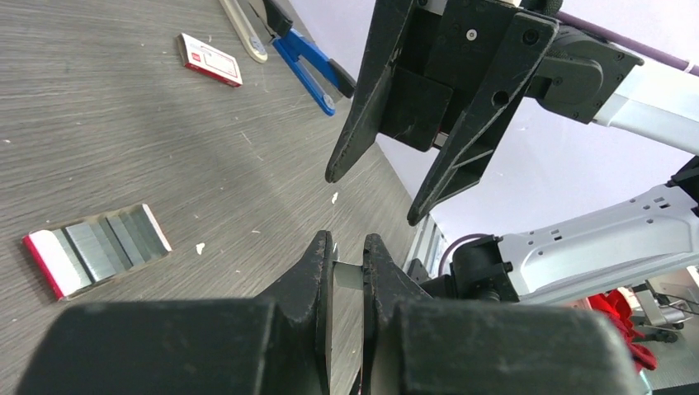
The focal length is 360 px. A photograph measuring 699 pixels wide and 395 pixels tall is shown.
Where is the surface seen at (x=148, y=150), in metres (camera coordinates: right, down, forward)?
(-0.161, -0.038, 0.284)

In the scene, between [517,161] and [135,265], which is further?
[517,161]

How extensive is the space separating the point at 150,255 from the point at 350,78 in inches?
16.79

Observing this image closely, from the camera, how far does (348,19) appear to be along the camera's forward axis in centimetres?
69.7

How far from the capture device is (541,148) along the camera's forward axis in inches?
26.38

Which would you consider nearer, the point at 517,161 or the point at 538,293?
the point at 538,293

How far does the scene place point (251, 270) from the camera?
314mm

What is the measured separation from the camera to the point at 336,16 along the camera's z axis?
2.298 feet

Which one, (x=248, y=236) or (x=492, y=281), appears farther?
(x=492, y=281)

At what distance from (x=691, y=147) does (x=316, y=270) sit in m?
0.377

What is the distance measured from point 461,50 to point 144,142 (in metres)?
0.246

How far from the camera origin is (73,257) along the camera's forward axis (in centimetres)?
19.9

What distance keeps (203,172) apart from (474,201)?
23.05 inches

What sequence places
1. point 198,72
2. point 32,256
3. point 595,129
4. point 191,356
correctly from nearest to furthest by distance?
point 191,356, point 32,256, point 198,72, point 595,129

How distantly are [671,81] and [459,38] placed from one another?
0.660 feet

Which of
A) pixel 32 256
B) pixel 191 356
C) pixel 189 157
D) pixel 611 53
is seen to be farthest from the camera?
pixel 189 157

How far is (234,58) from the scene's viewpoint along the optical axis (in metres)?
0.451

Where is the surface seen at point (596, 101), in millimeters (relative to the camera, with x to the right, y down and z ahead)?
(194, -75, 277)

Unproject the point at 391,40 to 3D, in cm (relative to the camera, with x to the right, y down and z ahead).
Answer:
(2.4, -9.0, 20.3)

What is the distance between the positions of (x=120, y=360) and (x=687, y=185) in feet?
1.684

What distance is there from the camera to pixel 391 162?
2.497 feet

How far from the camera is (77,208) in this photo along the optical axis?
8.74 inches

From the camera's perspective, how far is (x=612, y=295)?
2.871ft
